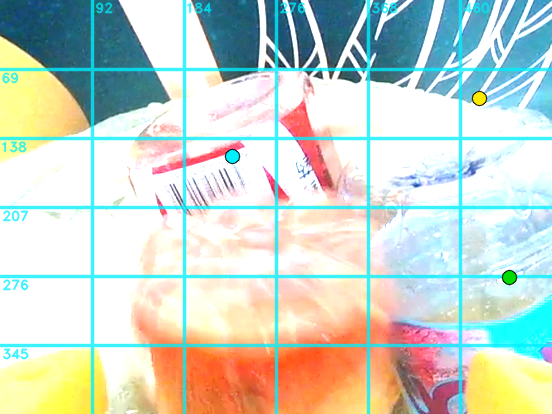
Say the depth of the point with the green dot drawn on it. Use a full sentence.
The point with the green dot drawn on it lies at roughly 0.129 metres from the camera.
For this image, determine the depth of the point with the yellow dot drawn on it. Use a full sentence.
From where the picture was taken, the point with the yellow dot drawn on it is about 0.342 metres away.
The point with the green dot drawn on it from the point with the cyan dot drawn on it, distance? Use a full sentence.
The distance separating the point with the green dot drawn on it and the point with the cyan dot drawn on it is roughly 0.082 metres.
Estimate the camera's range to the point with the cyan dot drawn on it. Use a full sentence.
The distance from the camera to the point with the cyan dot drawn on it is 0.146 metres.
